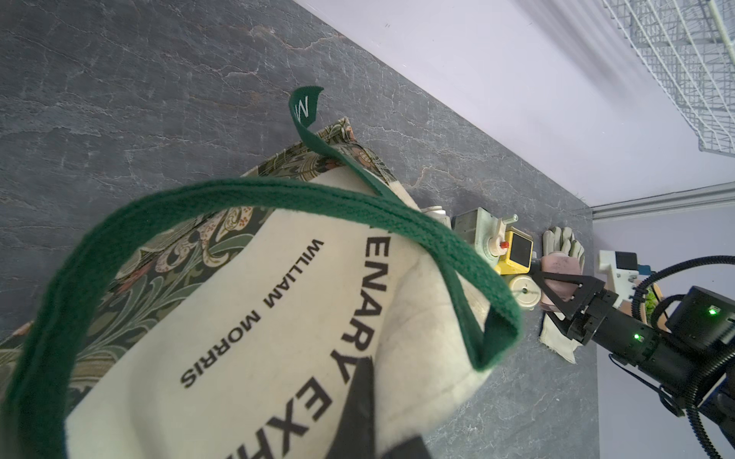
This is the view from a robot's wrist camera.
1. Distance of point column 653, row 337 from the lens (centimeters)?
About 31.2 cm from the camera.
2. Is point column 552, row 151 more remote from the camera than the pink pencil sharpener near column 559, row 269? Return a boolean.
true
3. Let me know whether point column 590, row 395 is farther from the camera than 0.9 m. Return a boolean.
false
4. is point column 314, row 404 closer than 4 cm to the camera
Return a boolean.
false
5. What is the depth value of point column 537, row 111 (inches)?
I'd say 18.7 in.
